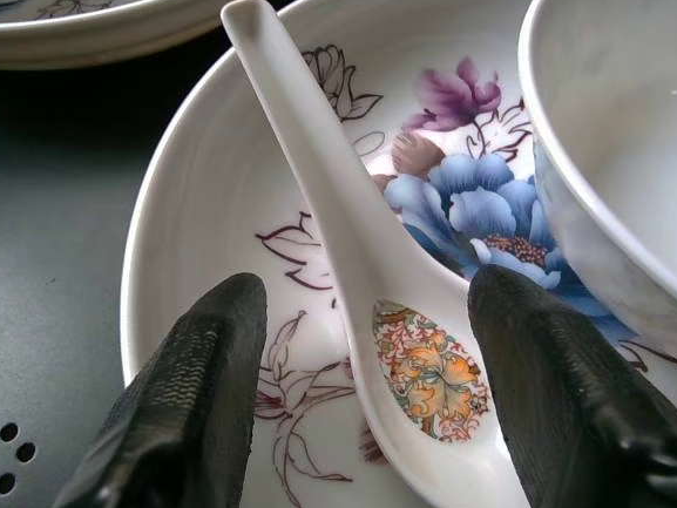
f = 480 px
Q: Order the spot at pixel [654, 305] and the white ceramic spoon at pixel [351, 245] by distance to the camera: which is closest?
A: Of the spot at pixel [654, 305] and the white ceramic spoon at pixel [351, 245], the shallower in depth is the spot at pixel [654, 305].
Q: Determine the distance from the spot at pixel [654, 305] to the white ceramic spoon at pixel [351, 245].
A: The Euclidean distance from the spot at pixel [654, 305] to the white ceramic spoon at pixel [351, 245] measures 7.0cm.
Q: What depth would a depth sensor at the camera report for the flowered plate at pixel [188, 234]?
A: Relative to the camera, the flowered plate at pixel [188, 234] sits at a depth of 11.3cm.
Q: Depth reading at the spot at pixel [219, 108]?
A: The estimated depth of the spot at pixel [219, 108] from the camera is 12.3cm.
Q: how far away is the spot at pixel [290, 380] from the camera in this shot
A: The spot at pixel [290, 380] appears at a camera distance of 11.7cm.
Q: How far off is the spot at pixel [425, 6] from whoever took this picture?
A: The spot at pixel [425, 6] sits 15.0cm from the camera.
Q: Give me the range from the camera to the spot at pixel [379, 293].
A: Looking through the camera, the spot at pixel [379, 293] is about 12.9cm away.
Q: distance camera the spot at pixel [400, 266]
A: The camera's distance to the spot at pixel [400, 266] comes out to 12.8cm.
